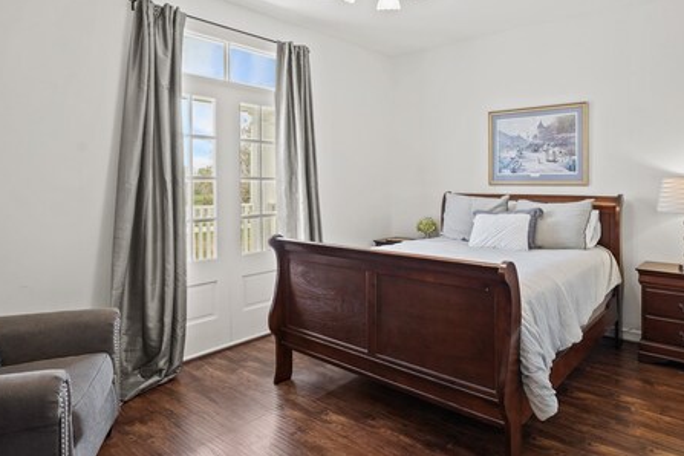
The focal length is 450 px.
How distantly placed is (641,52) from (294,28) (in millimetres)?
2902

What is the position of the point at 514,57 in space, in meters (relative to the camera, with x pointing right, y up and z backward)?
(1.63, 1.60, -4.07)

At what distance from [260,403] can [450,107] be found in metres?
3.30

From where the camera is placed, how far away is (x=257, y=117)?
3821 millimetres

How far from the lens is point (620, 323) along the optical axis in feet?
11.6

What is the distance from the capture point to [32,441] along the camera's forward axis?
1742mm

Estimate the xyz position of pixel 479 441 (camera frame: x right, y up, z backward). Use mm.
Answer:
(699, -1067, -2322)

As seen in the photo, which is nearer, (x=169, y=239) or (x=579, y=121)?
(x=169, y=239)

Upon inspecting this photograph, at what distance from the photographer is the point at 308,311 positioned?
2932 millimetres

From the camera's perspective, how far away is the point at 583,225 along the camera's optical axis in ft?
11.0

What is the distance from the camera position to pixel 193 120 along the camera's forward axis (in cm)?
340

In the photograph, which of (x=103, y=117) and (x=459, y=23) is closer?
(x=103, y=117)

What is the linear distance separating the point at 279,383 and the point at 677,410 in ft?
7.75

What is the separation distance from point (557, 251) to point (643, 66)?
5.48ft

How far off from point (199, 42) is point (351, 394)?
8.97 ft

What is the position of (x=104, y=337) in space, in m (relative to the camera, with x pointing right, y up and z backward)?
(-1.19, -0.55, -2.42)

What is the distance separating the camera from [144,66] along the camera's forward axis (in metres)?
2.96

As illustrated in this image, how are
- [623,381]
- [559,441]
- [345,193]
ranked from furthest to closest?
[345,193]
[623,381]
[559,441]

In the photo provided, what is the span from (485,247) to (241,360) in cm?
206

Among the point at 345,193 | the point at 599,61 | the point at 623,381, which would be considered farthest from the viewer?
the point at 345,193

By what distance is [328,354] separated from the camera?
2826mm

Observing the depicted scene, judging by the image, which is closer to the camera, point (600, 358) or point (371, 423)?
point (371, 423)

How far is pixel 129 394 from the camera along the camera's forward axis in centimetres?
293
